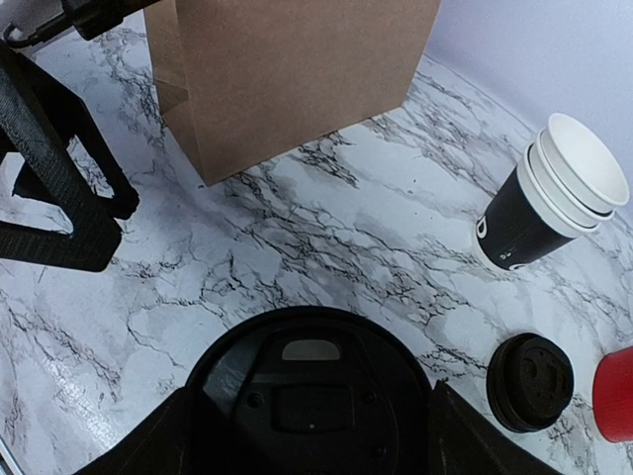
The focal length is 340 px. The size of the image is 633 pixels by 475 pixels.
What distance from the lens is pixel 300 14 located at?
21.3 cm

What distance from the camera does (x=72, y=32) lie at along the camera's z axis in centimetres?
41.7

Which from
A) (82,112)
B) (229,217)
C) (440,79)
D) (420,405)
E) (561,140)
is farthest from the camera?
(440,79)

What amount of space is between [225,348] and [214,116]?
0.19 meters

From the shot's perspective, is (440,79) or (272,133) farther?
(440,79)

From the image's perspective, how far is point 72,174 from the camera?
0.08 meters

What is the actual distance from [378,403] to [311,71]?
10.12 inches

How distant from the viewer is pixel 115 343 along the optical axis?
21.5 centimetres

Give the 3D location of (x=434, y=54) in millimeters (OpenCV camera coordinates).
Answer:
(216, -308, 503)

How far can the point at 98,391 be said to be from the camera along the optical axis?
7.71 inches

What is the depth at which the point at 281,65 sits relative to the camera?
244 millimetres

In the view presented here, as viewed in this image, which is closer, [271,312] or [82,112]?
[271,312]

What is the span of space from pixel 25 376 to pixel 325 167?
326 mm

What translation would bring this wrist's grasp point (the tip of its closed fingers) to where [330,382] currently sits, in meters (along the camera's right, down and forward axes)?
(0.005, -0.008, 0.001)

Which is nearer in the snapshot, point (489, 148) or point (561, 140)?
point (561, 140)

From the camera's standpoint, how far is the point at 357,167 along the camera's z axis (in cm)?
33.2

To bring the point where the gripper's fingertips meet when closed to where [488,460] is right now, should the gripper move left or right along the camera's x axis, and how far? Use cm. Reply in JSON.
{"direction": "right", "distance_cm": 3.7}

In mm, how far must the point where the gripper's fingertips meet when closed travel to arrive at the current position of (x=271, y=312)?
36

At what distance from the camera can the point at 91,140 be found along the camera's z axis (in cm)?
16.0

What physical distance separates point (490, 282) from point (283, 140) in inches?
9.39

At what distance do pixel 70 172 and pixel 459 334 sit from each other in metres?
0.28

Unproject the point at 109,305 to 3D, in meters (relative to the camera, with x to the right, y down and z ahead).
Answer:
(-0.153, 0.054, 0.229)

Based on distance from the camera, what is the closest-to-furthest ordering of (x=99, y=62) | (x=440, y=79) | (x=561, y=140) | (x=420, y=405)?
(x=420, y=405) < (x=561, y=140) < (x=99, y=62) < (x=440, y=79)

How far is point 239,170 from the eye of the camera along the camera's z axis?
30.7 cm

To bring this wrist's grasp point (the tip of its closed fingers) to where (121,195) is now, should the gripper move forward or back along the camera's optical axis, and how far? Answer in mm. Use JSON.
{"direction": "forward", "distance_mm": 80}

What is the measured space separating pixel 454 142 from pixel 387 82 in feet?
0.37

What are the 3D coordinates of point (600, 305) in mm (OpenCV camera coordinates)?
(350, 84, 298)
